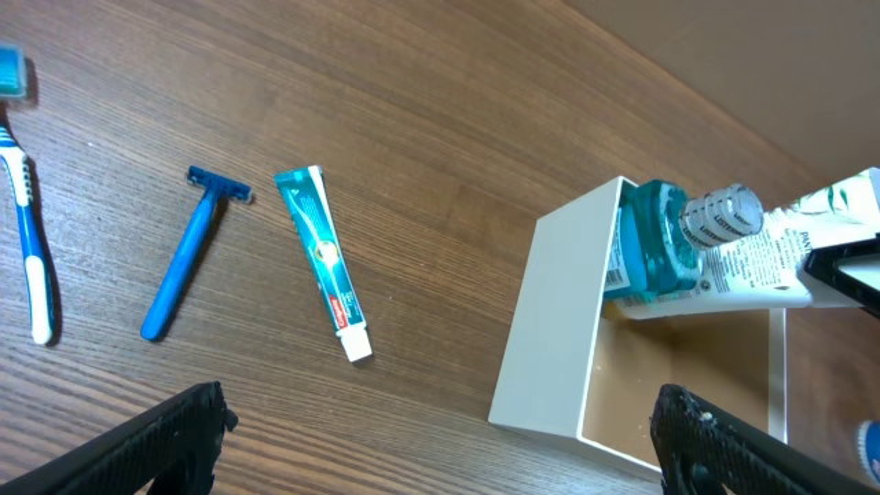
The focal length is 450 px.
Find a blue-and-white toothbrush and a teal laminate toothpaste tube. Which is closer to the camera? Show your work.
Blue-and-white toothbrush: pixel (37, 274), depth ≈ 24.6 cm
Teal laminate toothpaste tube: pixel (300, 183), depth ≈ 32.0 cm
Comparison: 24.6 < 32.0
Closer: blue-and-white toothbrush
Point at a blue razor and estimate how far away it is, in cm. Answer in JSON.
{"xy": [222, 187], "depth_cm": 29.6}
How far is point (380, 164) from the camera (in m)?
0.361
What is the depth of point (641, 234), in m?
0.298
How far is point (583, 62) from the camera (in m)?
0.497
